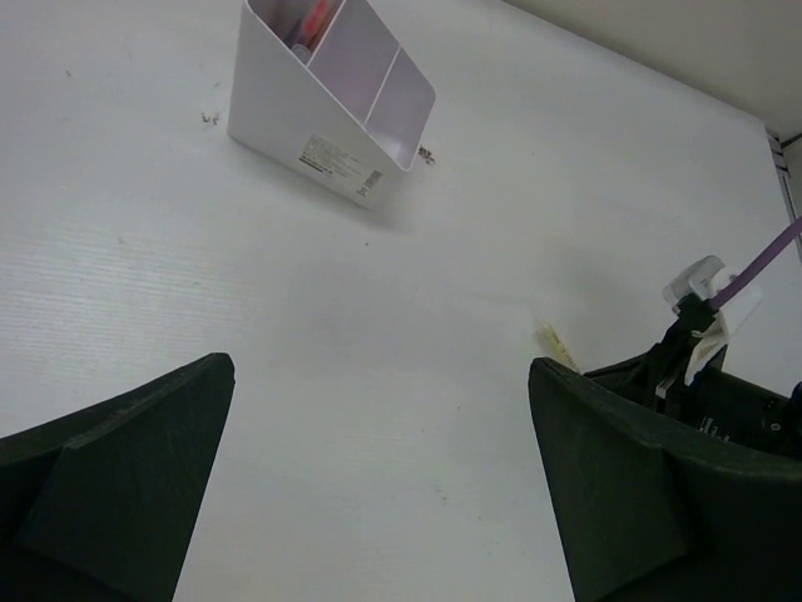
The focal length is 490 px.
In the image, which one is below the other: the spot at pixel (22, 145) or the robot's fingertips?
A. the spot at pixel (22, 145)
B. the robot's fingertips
B.
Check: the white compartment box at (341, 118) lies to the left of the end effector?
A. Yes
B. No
A.
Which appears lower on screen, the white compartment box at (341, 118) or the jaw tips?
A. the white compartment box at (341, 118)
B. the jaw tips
B.
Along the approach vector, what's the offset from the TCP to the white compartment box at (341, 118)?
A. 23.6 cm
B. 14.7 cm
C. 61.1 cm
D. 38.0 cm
A.
